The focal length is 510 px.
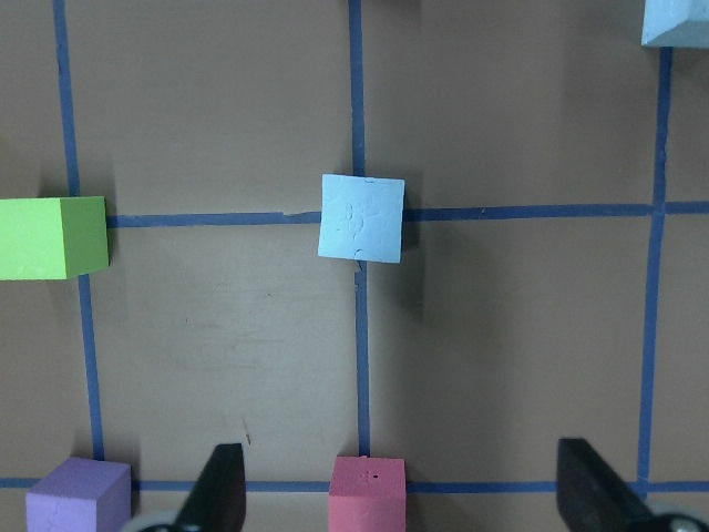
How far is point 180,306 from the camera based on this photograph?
0.44m

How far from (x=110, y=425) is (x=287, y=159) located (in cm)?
28.5

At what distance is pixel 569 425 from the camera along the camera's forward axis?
439 mm

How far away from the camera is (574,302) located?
0.42m

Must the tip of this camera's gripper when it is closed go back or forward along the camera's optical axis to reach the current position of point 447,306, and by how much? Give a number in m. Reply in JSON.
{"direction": "forward", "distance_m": 0.270}

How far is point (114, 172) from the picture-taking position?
16.79 inches

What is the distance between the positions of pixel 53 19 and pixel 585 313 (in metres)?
0.49

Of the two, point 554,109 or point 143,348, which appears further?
point 143,348

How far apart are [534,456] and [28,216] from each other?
0.45m

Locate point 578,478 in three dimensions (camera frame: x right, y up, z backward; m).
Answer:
(0.056, -0.054, -0.131)

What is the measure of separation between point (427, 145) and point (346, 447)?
267 mm

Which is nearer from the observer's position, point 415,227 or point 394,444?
point 415,227

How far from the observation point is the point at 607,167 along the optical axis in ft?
1.34

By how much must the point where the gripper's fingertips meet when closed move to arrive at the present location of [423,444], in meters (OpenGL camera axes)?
(0.045, -0.097, -0.288)

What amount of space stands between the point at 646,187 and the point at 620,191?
20 millimetres

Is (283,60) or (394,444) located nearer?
(283,60)

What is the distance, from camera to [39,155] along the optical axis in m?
0.43

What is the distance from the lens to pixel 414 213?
0.42m

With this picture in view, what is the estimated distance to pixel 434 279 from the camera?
0.43 m

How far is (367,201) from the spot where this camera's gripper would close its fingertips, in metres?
0.23

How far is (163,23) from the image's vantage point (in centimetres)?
40.8

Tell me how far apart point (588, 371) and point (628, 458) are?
86 mm

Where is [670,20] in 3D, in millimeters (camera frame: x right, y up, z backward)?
(219, 173, -358)

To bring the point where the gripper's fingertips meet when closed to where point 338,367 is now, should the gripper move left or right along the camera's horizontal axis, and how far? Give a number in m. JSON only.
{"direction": "left", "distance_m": 0.029}

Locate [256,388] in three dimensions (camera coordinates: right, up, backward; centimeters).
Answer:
(-8.8, -10.5, -44.8)
